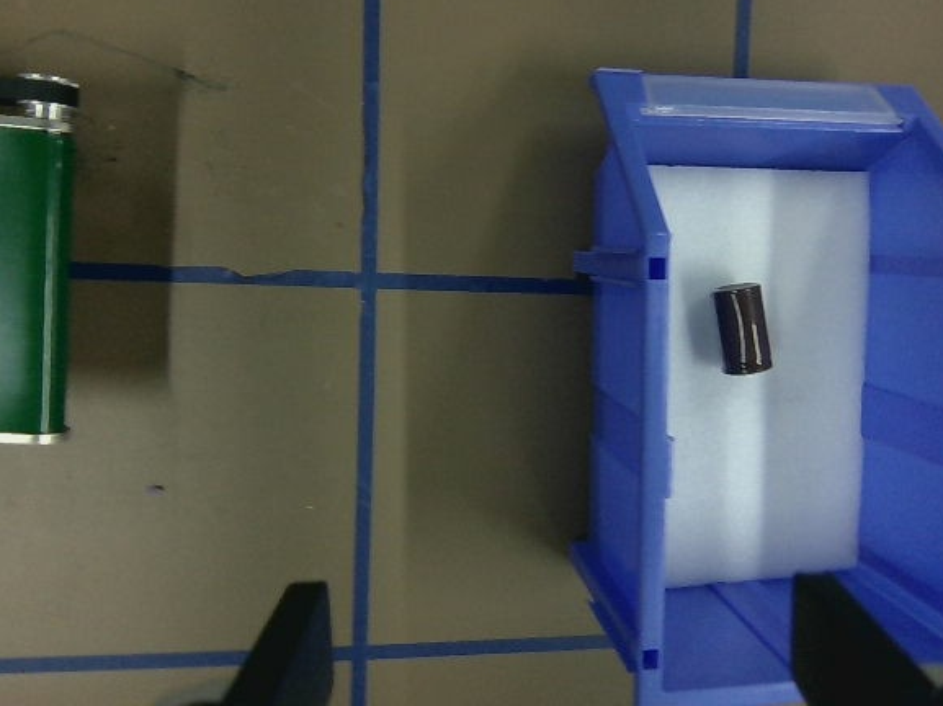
Does the capacitor near (741, 301) fit in 1 centimetre of space side to side? Yes or no? Answer: No
How long is the capacitor near (741, 301) please? Answer: Approximately 5.5 centimetres
What's the distance from my viewpoint to the blue bin near (932, 574)? Answer: Approximately 44.3 centimetres
